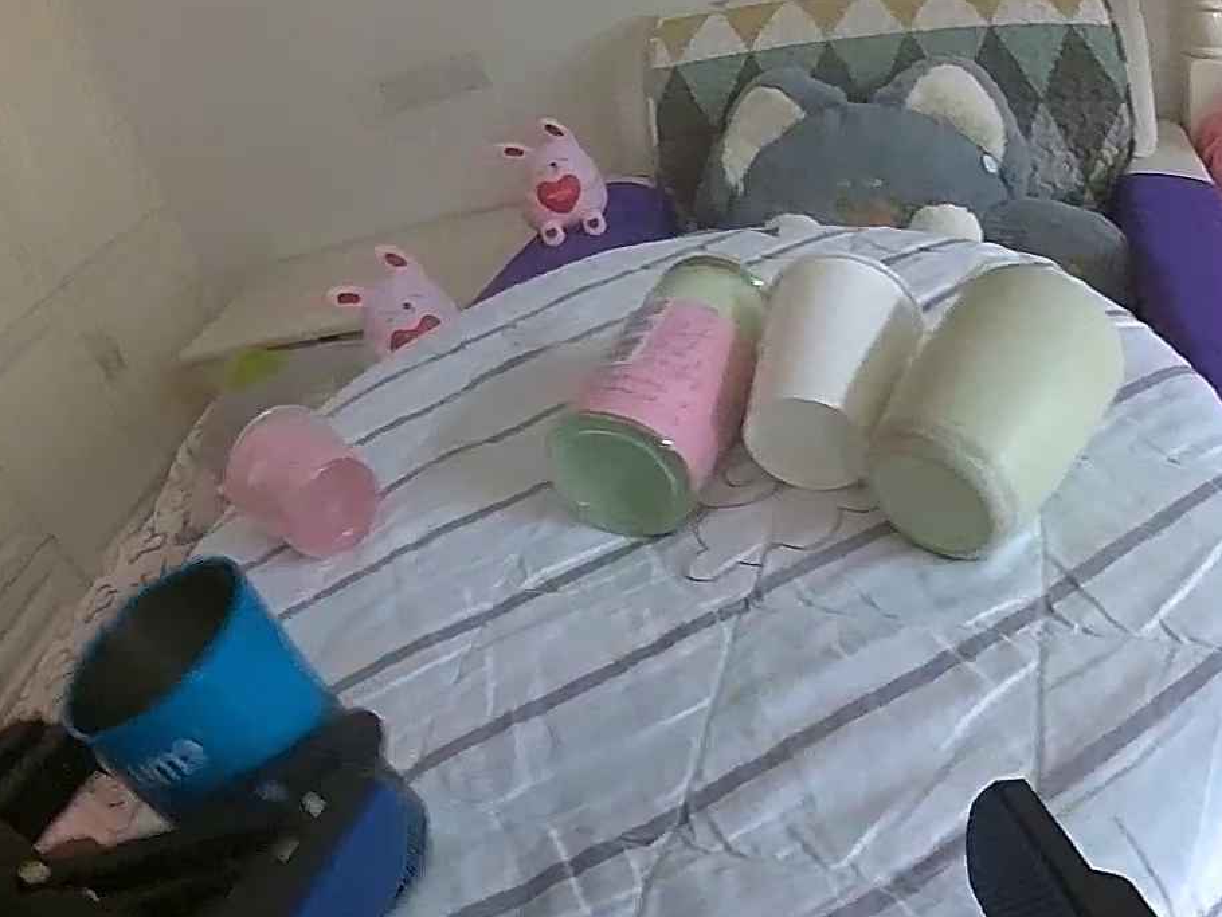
Should a rope on the grey plush toy be pulled leftwards to centre it in the frame?
yes

When the wrist drifts right in the image from above the pink cup @ (302, 479), is it going away from or toward the pink-and-green cup @ (658, 406)?
toward

If we keep only the pixel columns to the left of the pink cup @ (302, 479)'s center, is the pink-and-green cup @ (658, 406)'s center kept?
no

Would a line sliding down from the top of the photo reach the pale green cup @ (994, 406) before the grey plush toy?
no

If one sentence says the grey plush toy is not left of centre and another says the grey plush toy is not right of centre, which sentence is wrong, the first or the second?
the second

Compared with the grey plush toy, does the pink-and-green cup @ (658, 406) need the focus ring turned more toward infinity?
no

